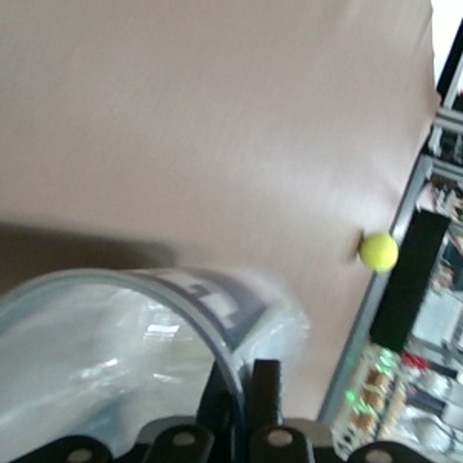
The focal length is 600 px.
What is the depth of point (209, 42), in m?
0.28
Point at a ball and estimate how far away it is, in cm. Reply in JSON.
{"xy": [379, 249], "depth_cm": 102.0}
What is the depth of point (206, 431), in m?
0.12
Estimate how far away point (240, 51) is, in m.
0.32
